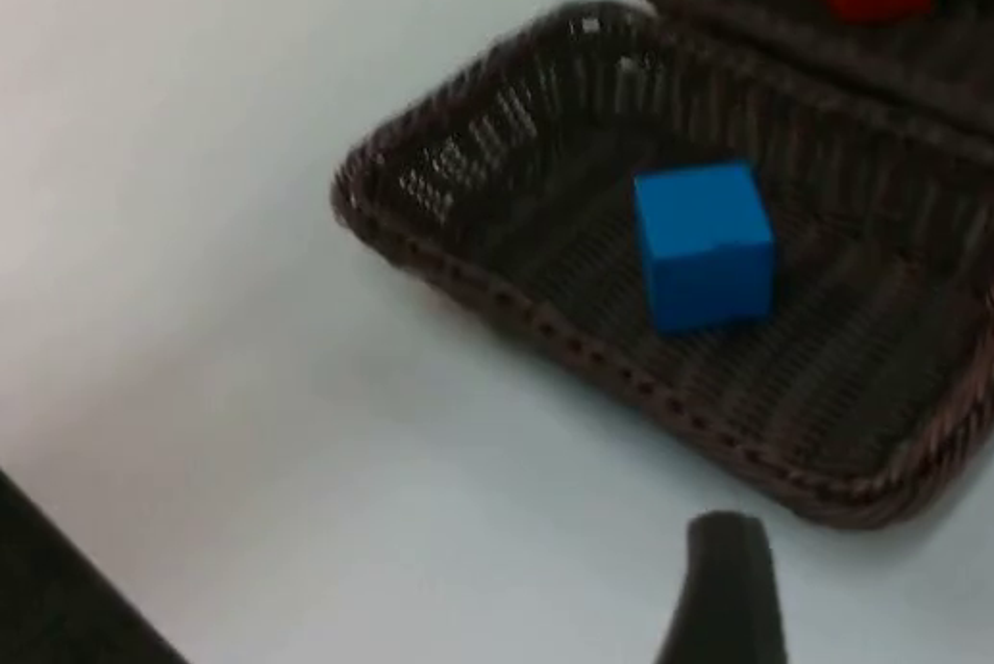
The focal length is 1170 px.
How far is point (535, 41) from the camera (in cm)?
57.1
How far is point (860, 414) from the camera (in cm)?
46.0
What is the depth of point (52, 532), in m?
0.47
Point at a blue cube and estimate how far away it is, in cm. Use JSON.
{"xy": [702, 222], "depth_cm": 47.4}
